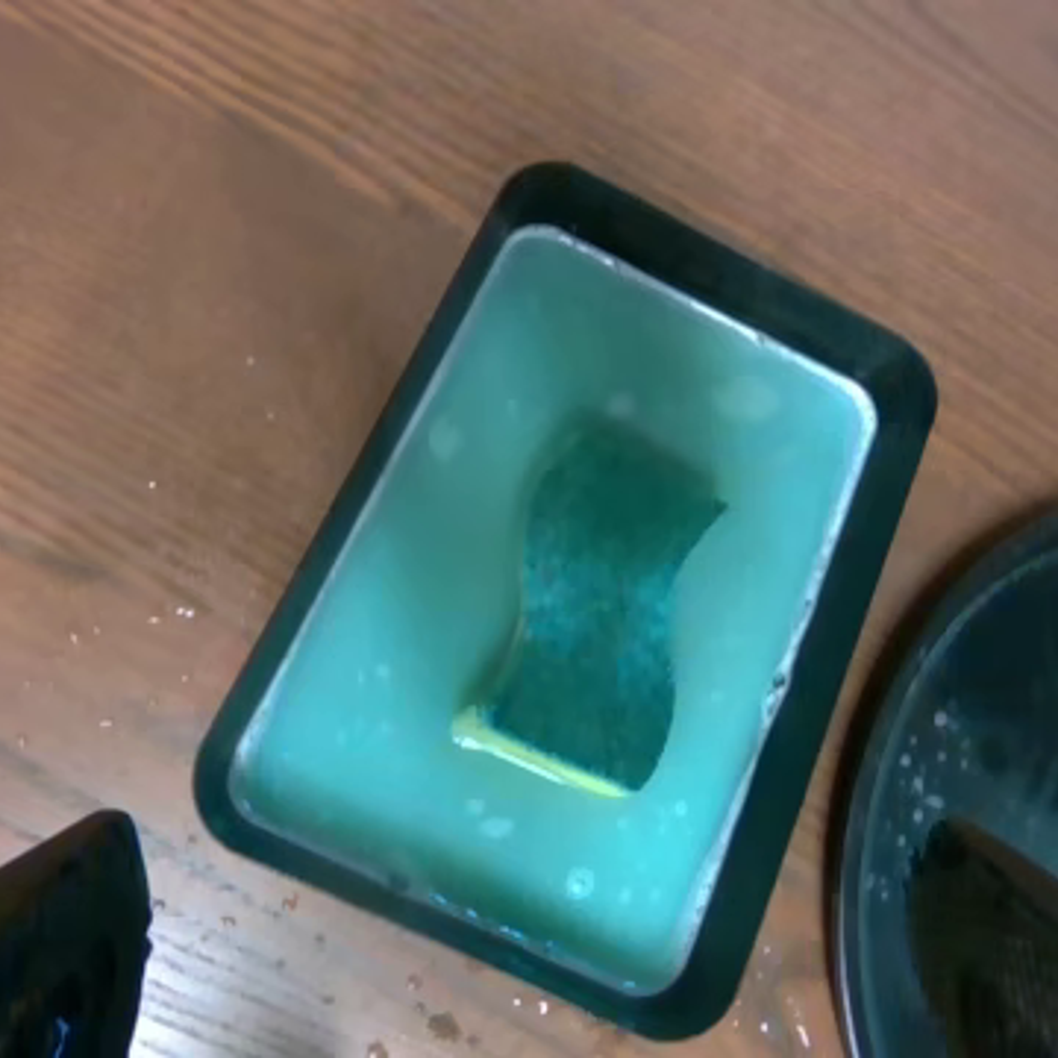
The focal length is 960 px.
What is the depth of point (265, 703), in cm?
32.6
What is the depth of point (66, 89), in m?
0.368
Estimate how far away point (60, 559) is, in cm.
33.0
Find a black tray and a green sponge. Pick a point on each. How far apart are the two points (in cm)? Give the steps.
Black tray: pixel (1041, 759), depth ≈ 38.0 cm
Green sponge: pixel (571, 715), depth ≈ 32.5 cm
Offset across the image ≈ 19.3 cm
Depth offset = 38.0 - 32.5 = 5.5 cm
Distance = √(offset across the image² + depth offset²) = √(19.3² + 5.5²) = 20.1 cm
